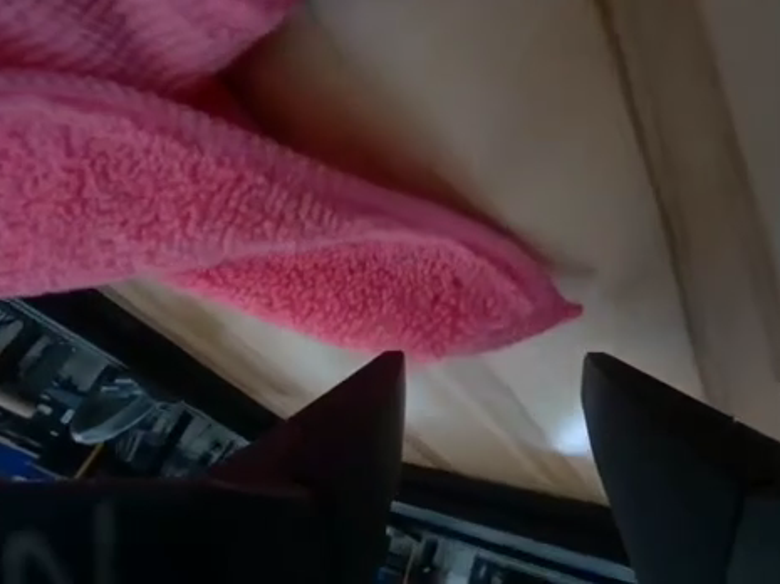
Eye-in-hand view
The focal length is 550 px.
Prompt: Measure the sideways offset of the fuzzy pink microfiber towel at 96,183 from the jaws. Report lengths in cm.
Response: Left: 7.8 cm.

